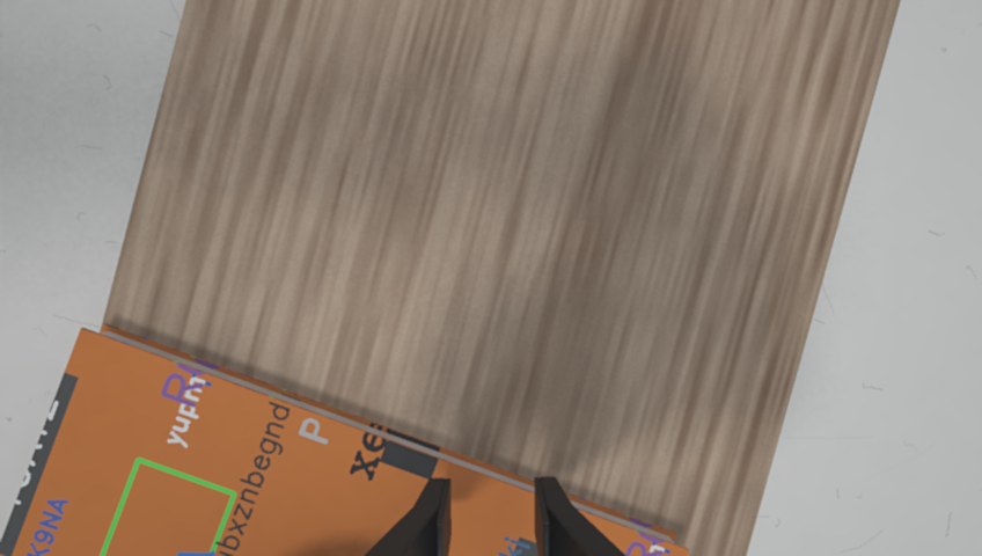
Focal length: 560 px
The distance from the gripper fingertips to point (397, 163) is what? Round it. 0.10 meters
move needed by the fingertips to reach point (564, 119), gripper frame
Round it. right: 0.02 meters, up: 0.11 meters and forward: 0.03 meters
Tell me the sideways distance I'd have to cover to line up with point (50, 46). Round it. left: 0.13 meters
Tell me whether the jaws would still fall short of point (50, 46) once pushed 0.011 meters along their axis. yes
